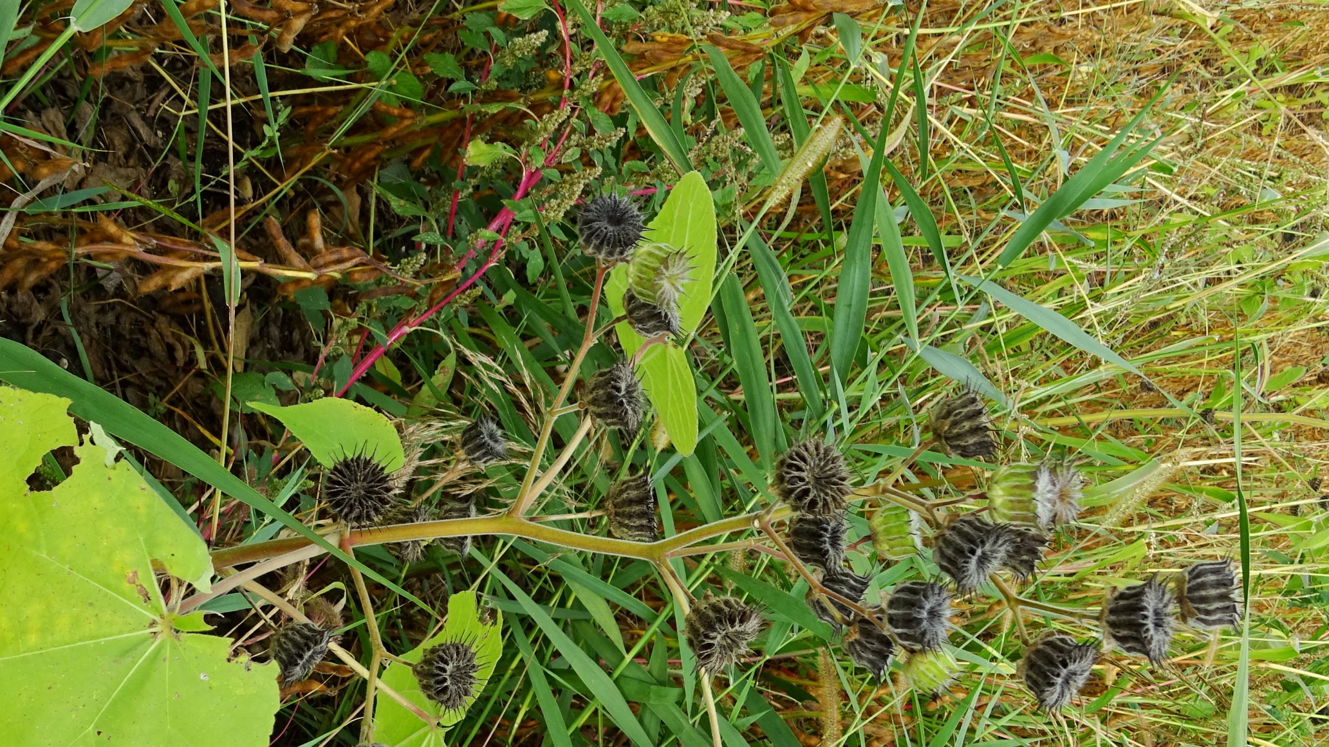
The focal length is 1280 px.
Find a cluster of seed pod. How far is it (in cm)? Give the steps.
Location: (961, 565)
Opposite edges: (705, 598), (1235, 593)
Span in pixels = sqrt((1235 - 705)^2 + (598 - 593)^2) = 530 px
Actual span: about 15.3 cm
Depth = focal length * actual span / span in pixels = 1280 * 15.3 / 530 = 37.0 cm
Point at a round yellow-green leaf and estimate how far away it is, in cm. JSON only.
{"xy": [26, 648], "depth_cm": 30.5}
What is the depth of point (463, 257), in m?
0.493
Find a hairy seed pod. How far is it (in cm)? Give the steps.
Location: (1035, 495)
Opposite edges: (986, 494), (1077, 495)
Span in pixels = sqrt((1077 - 986)^2 + (495 - 494)^2) = 91 px
Actual span: about 2.6 cm
Depth = focal length * actual span / span in pixels = 1280 * 2.6 / 91 = 36.6 cm
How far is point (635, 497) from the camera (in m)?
0.386
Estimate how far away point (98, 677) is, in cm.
31.3
